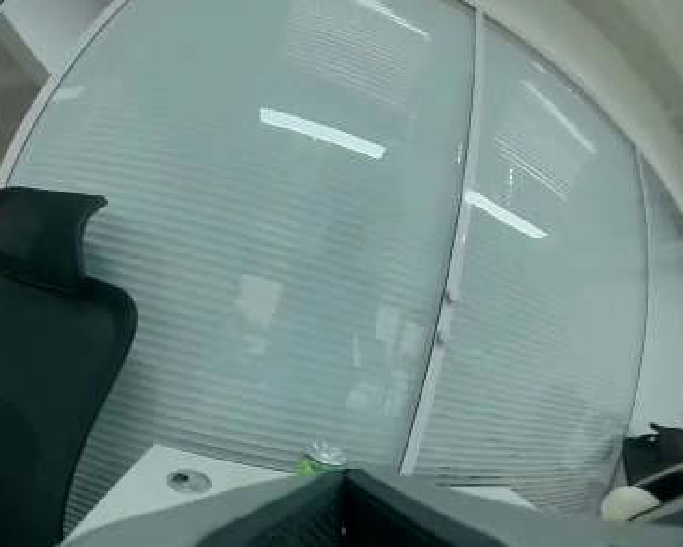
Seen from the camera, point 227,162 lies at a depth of 0.563 m.
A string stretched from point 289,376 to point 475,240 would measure 0.534 m.
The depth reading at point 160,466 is 0.319 m.
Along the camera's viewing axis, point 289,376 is 0.512 m out.
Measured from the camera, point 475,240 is 0.658 m away.
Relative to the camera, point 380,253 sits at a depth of 0.599 m.
